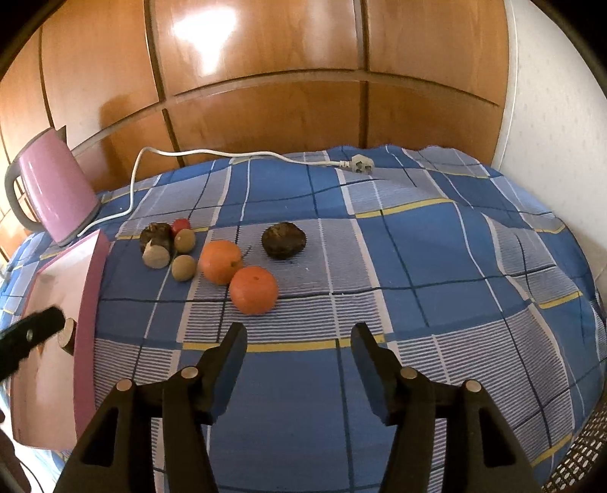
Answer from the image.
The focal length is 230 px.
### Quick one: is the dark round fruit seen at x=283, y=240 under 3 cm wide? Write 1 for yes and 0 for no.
0

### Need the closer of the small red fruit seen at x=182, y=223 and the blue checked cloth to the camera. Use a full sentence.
The small red fruit seen at x=182, y=223 and the blue checked cloth differ in depth, and the closer of them is the blue checked cloth.

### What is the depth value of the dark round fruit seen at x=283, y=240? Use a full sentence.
The camera's distance to the dark round fruit seen at x=283, y=240 comes out to 21.9 cm.

